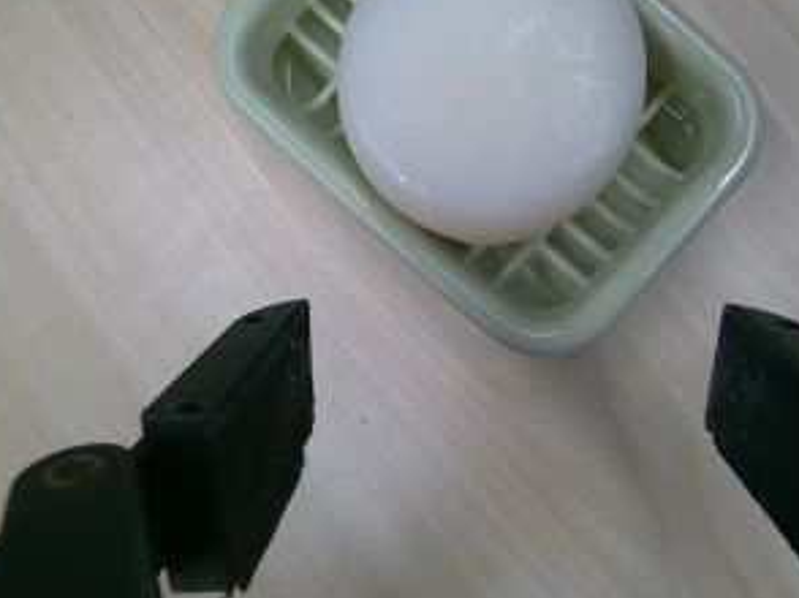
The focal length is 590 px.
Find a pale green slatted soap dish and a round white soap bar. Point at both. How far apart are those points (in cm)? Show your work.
Pale green slatted soap dish: at (544, 289), depth ~ 15.6 cm
Round white soap bar: at (490, 63), depth ~ 11.7 cm
Difference in the image plane ~ 4.8 cm
Depth difference = 15.6 - 11.7 = 3.9 cm
Total distance = sqrt(difference in the image plane**2 + depth difference**2) = sqrt(4.8**2 + 3.9**2) = 6.2 cm
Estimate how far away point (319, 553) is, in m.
0.180
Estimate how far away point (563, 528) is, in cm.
17.2
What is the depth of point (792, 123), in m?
0.161
